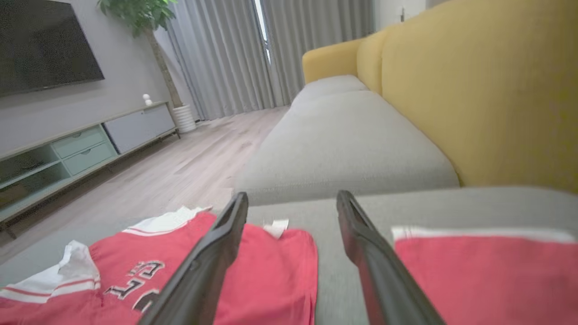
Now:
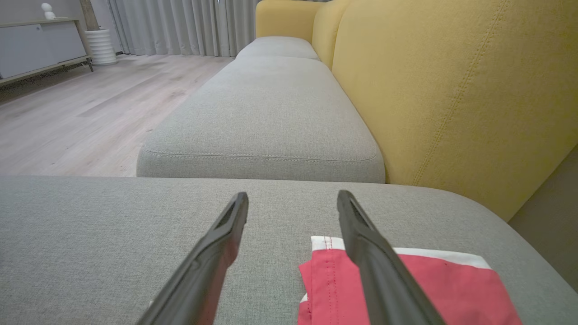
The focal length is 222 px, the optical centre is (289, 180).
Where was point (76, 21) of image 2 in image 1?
[166, 103]
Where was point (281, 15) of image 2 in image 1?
[325, 59]
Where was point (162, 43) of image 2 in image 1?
[229, 106]
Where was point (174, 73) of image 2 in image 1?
[241, 128]
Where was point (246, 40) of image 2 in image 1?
[297, 88]
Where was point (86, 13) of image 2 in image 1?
[173, 95]
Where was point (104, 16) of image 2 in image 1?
[185, 94]
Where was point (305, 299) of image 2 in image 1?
hidden
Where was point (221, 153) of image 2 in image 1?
[296, 182]
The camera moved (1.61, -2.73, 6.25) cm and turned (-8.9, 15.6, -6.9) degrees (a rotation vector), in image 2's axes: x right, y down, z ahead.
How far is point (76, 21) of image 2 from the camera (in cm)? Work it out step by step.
Same point in image 1: (166, 103)
Lens distortion: too large to triangulate
Depth by eye ≈ 199.2 cm
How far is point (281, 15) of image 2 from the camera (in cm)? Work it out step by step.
Same point in image 1: (325, 59)
Lens distortion: small
Without the rotation = (325, 59) rotated by (8.9, -15.6, 6.9) degrees = (282, 14)
Disparity in x = 282 − 281 = 1 px, too small to triangulate
Depth by eye ≈ 215.1 cm
